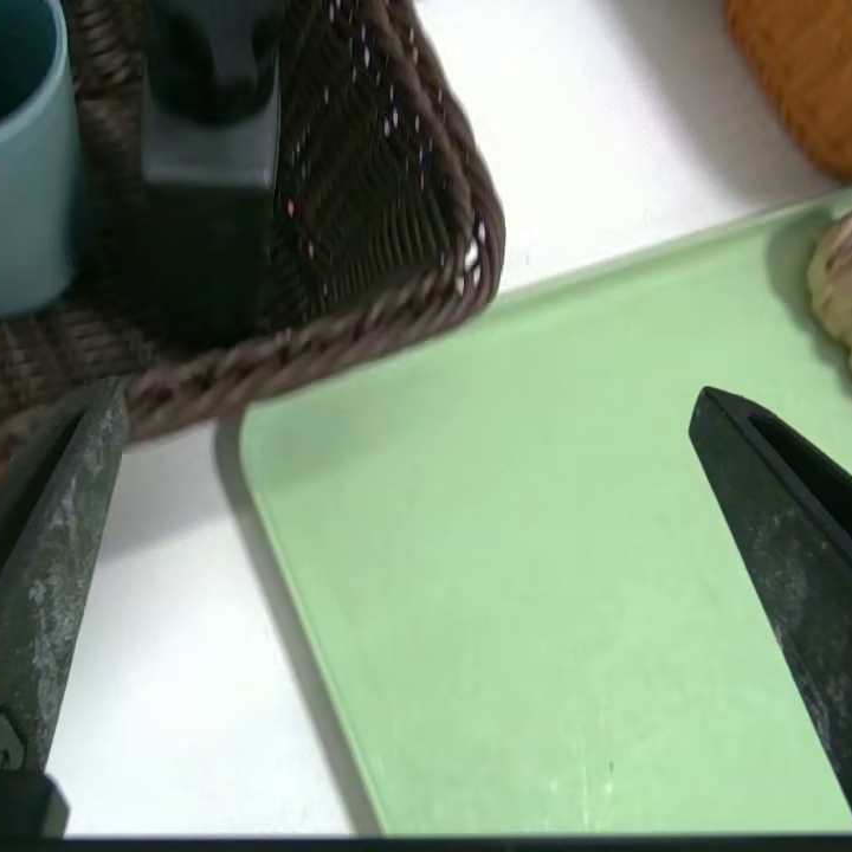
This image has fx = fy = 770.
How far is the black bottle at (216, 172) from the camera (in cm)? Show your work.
Physical size ≈ 3.3 cm
Edge pixels: (142, 172), (274, 173)
Size in pixels = √((274 − 142)² + (173 − 172)²) = 132 px
Distance = focal length × physical size ÷ size in pixels = 770 × 3.3 ÷ 132 = 19.2 cm
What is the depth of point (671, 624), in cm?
30.0
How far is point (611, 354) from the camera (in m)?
0.33
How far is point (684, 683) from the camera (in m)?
0.29
